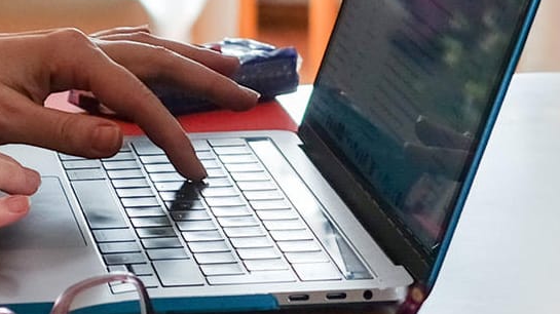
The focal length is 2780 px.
Q1. the camera and the laptop keyboard at (206, 216) more than 70 cm apart?
A1. Yes

Q2. Now find how far the surface at (405, 297) is from the surface at (29, 108). Answer in centimeters.
A2. 22.8

Q3. quick check: the surface at (405, 297) or the surface at (13, 126) closer to cam?
A3. surface at (405, 297)

Q4. Estimate depth: the surface at (29, 108). Answer in centimeters.
A4. 110.7

Q5. What's the camera depth reading for the surface at (270, 105) (centimeters)?
A5. 123.7

